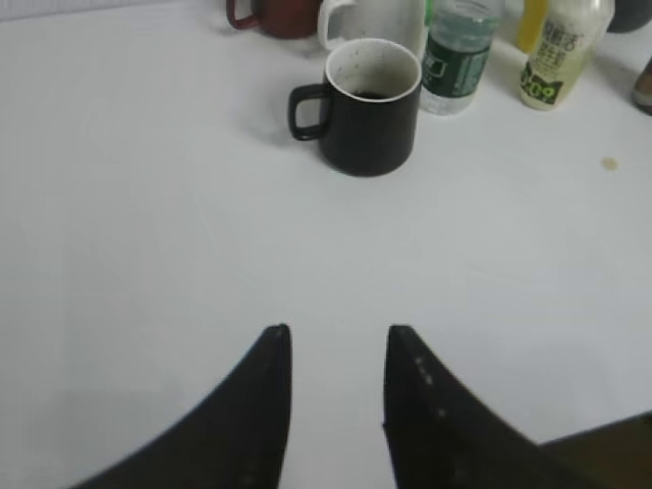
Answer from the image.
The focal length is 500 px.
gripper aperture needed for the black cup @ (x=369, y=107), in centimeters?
10.8 cm
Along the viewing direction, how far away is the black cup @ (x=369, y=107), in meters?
0.395 m
